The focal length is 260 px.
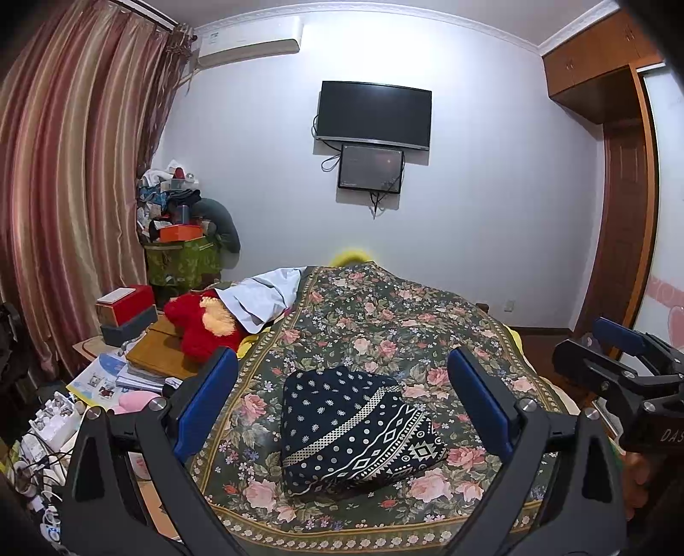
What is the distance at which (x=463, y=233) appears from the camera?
1.711 metres

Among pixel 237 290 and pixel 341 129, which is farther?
pixel 341 129

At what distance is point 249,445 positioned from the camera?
0.342 m

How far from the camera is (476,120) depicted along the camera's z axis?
145.8cm

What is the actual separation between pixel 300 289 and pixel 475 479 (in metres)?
0.844

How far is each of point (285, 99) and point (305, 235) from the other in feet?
3.350

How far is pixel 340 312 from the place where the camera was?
86.1cm

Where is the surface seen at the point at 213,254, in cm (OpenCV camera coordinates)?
(-90.9, -15.5, 171.5)

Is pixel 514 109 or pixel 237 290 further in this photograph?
pixel 514 109

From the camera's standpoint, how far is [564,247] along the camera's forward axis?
163.8 cm

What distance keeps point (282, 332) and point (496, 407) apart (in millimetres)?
656

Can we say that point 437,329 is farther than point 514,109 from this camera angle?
No

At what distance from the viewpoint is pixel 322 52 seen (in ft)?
4.606

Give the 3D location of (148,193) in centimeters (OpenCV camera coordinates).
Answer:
(-137.7, -58.7, 143.1)

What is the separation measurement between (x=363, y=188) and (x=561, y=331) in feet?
7.466

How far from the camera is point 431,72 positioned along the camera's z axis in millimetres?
1384

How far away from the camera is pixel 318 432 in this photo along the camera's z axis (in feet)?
1.084

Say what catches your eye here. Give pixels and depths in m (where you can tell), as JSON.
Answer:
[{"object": "pale blue cloth", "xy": [261, 300], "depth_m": 0.852}, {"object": "floral bedspread", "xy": [385, 325]}, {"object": "red plush toy", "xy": [201, 325], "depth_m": 0.640}, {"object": "navy garment", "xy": [355, 428], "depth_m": 0.338}, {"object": "wooden wardrobe", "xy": [620, 171]}, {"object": "cluttered side table", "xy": [128, 364], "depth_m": 0.571}]
